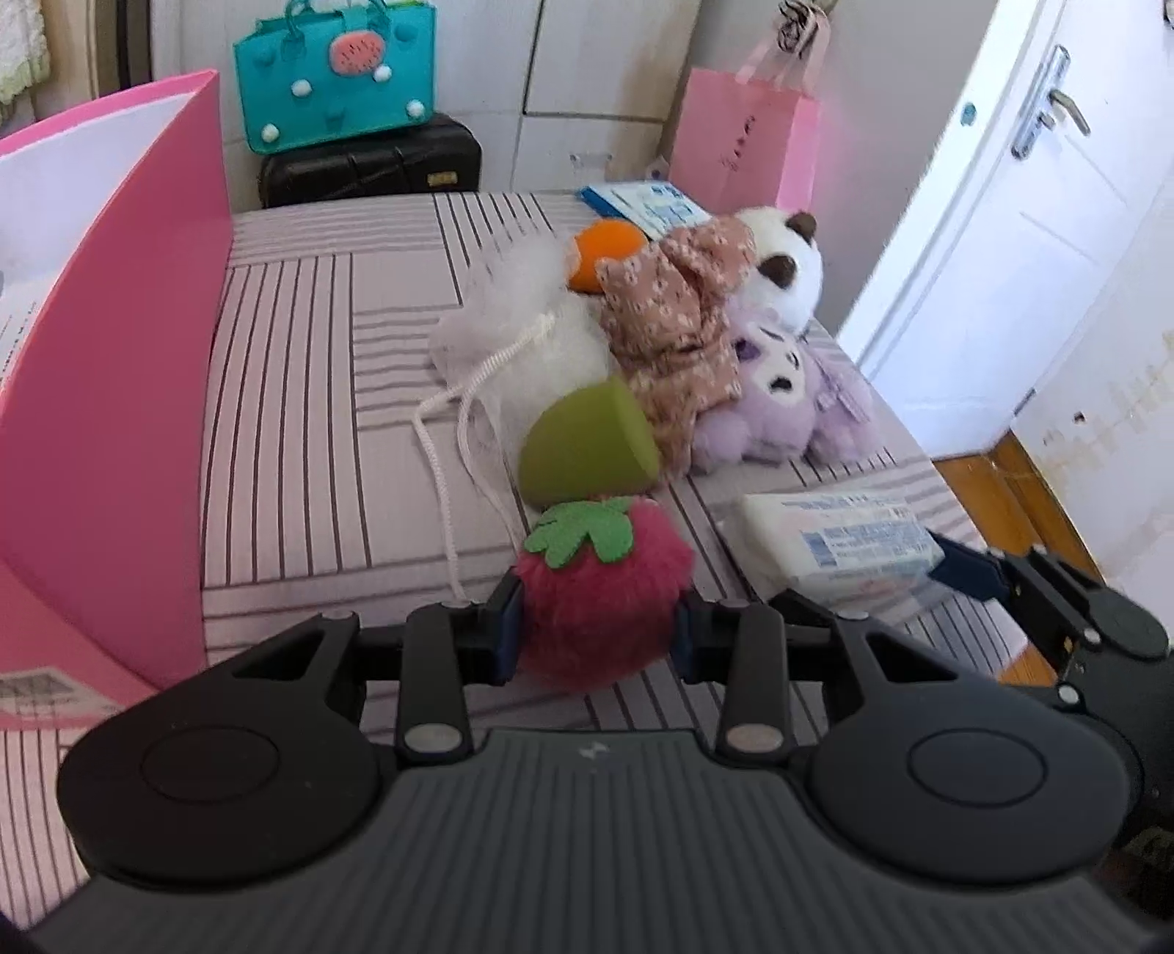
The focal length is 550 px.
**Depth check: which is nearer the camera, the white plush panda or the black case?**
The white plush panda.

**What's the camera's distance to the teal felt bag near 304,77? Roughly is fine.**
About 0.55 m.

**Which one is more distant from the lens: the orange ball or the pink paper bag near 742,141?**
The pink paper bag.

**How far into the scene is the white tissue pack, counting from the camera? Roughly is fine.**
About 0.18 m.

